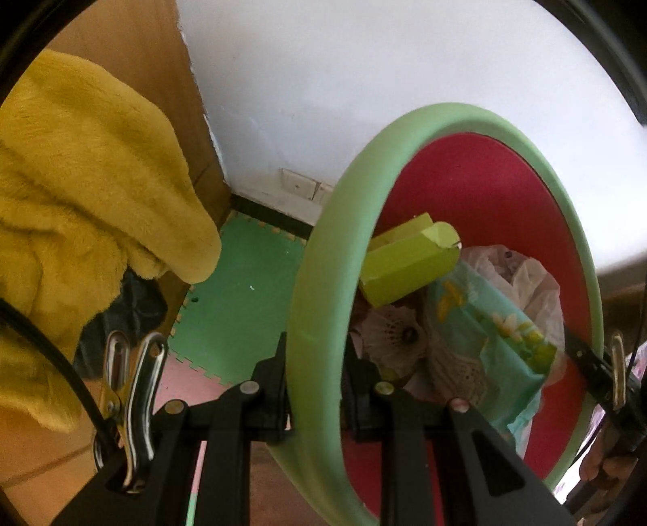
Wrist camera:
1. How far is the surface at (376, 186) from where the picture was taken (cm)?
I'd say 6.7 cm.
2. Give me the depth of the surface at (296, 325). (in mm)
Its depth is about 66 mm.
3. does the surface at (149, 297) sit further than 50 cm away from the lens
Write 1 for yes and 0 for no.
0
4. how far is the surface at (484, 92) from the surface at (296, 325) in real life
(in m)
It's about 0.330 m.
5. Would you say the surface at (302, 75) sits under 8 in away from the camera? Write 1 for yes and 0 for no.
0
